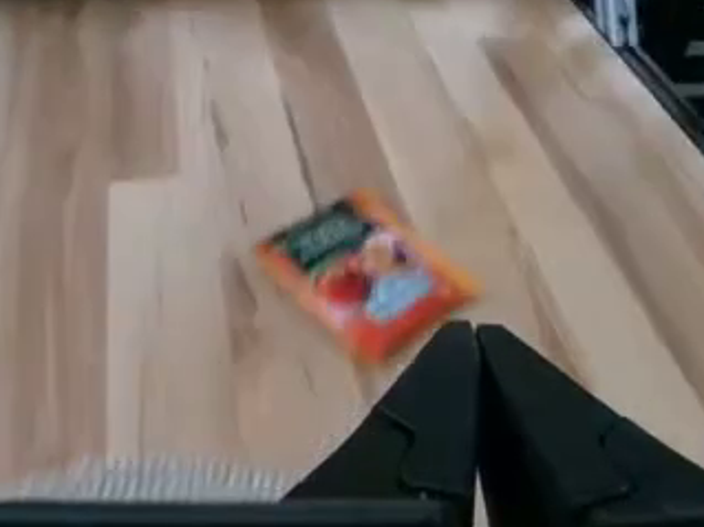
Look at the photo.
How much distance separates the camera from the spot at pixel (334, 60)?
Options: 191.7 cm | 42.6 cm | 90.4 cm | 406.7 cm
42.6 cm

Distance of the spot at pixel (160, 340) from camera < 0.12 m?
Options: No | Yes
No

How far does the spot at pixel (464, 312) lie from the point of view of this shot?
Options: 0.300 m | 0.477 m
0.300 m

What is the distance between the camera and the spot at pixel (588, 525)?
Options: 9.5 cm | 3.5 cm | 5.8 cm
5.8 cm

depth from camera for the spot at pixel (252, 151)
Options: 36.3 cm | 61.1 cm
36.3 cm

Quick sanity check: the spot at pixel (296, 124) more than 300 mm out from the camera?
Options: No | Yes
Yes

